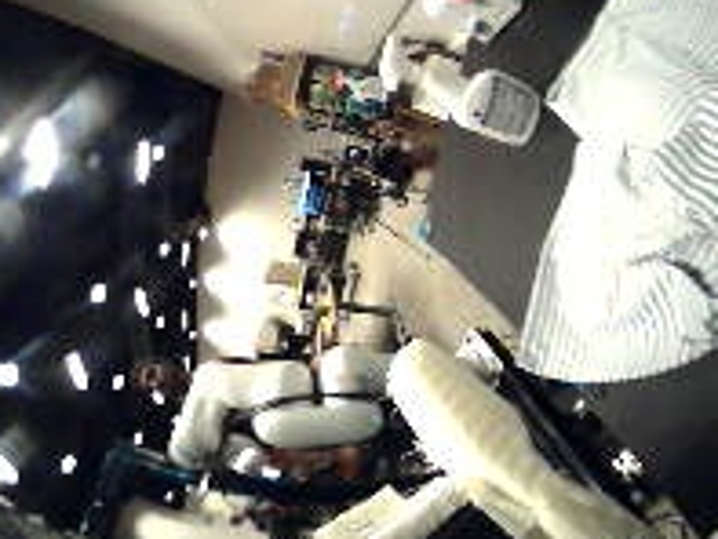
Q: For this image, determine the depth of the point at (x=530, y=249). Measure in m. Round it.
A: Looks like 0.39 m.
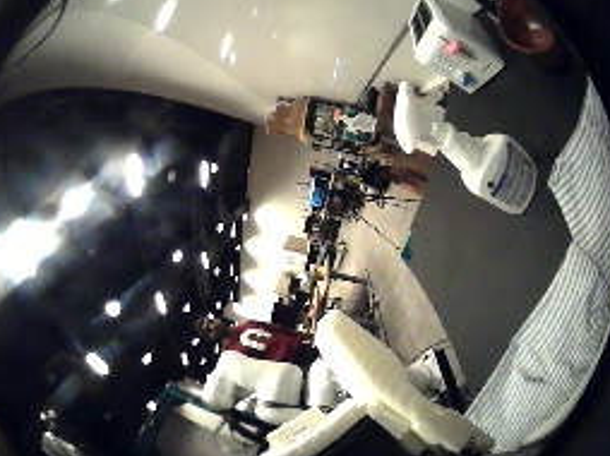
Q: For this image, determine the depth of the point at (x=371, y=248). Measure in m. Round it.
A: Looks like 2.91 m.
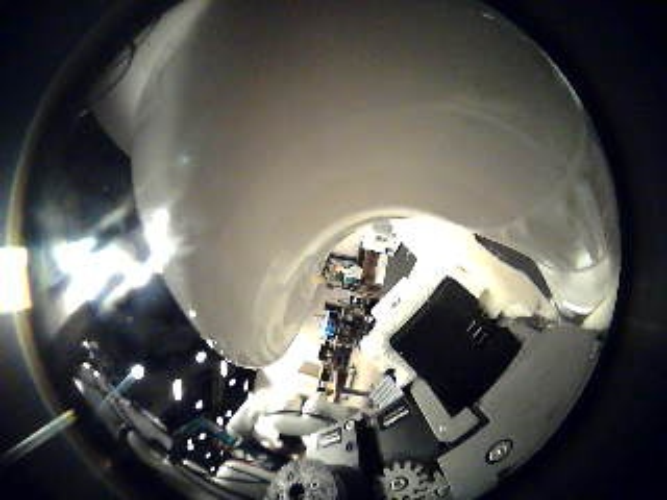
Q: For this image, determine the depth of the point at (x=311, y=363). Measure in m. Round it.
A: Looks like 4.41 m.
